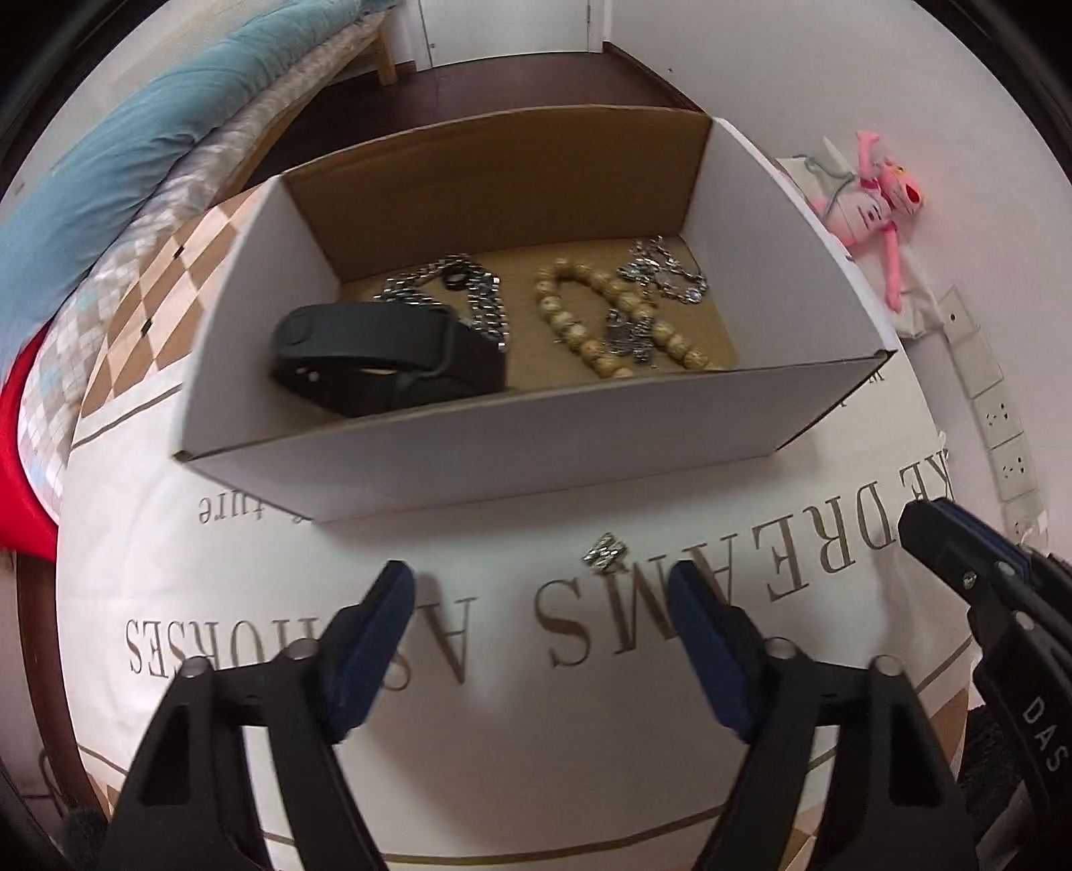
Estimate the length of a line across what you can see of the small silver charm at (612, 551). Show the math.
Actual size: about 1.3 cm
Opposite edges: (594, 571), (622, 541)
Size in pixels = sqrt((622 - 594)^2 + (571 - 541)^2) = 41 px
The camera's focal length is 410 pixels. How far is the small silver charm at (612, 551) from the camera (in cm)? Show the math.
Distance from the camera = focal length * actual size / size in pixels = 410 * 1.3 / 41 = 13.0 cm
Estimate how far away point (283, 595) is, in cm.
12.7
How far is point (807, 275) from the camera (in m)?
0.097
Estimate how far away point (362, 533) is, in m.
0.134
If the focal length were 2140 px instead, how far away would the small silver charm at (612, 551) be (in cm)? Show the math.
Distance from the camera = focal length * actual size / size in pixels = 2140 * 1.3 / 41 = 67.9 cm
